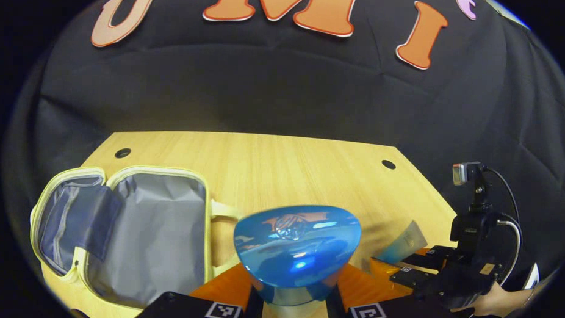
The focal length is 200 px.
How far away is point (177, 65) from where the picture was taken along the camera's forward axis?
40.7 cm

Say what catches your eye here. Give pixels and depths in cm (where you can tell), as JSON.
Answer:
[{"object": "blue-capped bottle", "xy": [296, 253], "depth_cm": 6.4}, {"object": "open suitcase", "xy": [125, 235]}]

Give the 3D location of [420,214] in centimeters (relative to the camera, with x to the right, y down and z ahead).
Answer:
(37.0, 16.5, 41.2)

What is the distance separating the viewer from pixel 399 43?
395 millimetres

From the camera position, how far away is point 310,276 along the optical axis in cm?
5.9

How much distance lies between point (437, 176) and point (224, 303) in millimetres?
1142

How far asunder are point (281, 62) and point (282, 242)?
0.486m

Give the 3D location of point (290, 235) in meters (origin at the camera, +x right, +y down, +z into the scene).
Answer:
(0.003, 0.034, 0.071)

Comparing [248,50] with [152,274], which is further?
[248,50]

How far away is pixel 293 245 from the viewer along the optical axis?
0.221 feet

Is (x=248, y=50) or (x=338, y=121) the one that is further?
(x=338, y=121)

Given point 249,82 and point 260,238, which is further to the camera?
point 249,82

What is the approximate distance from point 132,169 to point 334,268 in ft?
1.400

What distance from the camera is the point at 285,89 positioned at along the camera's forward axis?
500mm

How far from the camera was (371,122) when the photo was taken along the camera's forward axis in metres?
0.631

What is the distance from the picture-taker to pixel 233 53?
0.414 meters

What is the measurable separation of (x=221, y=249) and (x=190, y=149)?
1.195ft

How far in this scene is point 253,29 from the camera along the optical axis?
1.217 ft
